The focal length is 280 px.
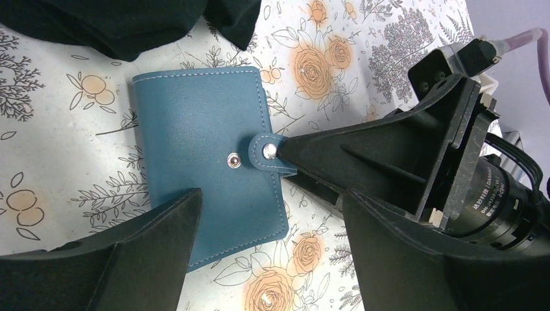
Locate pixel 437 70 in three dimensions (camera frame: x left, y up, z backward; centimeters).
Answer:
(-12.8, 7.0, -22.0)

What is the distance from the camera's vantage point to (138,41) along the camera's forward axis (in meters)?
0.112

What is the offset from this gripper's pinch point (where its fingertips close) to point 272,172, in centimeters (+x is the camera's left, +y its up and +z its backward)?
(0.0, 1.0, -2.0)

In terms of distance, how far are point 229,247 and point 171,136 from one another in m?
0.068

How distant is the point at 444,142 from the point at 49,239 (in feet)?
0.664

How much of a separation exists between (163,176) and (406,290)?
113 millimetres

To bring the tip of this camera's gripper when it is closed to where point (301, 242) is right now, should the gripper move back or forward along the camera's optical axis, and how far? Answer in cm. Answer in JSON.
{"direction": "forward", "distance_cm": 5.5}

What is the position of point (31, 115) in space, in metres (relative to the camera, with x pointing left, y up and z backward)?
(0.110, 0.019, -0.124)

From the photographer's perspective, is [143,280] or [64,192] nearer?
[143,280]

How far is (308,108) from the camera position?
0.220 metres

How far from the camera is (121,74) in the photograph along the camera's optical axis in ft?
0.479

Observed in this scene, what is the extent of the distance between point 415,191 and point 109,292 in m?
0.145

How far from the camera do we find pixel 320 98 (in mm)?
228

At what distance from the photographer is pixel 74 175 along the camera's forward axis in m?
0.131

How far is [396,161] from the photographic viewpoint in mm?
163

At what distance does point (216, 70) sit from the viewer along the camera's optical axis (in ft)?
0.489

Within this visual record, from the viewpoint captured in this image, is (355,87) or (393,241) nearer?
(393,241)

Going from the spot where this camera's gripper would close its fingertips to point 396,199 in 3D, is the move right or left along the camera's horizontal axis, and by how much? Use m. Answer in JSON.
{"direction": "right", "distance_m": 0.070}

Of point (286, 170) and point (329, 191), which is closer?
point (286, 170)

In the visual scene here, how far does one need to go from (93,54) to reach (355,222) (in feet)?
0.500

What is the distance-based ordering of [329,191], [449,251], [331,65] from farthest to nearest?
1. [331,65]
2. [329,191]
3. [449,251]

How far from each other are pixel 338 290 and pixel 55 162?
0.680 ft

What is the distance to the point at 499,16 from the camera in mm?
439

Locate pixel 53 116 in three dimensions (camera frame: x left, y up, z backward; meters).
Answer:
(0.103, 0.020, -0.128)

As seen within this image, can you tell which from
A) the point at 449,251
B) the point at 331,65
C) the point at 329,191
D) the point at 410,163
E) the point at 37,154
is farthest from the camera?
the point at 331,65

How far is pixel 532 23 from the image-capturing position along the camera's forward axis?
16.55 inches

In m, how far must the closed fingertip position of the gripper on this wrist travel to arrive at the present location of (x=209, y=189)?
0.034
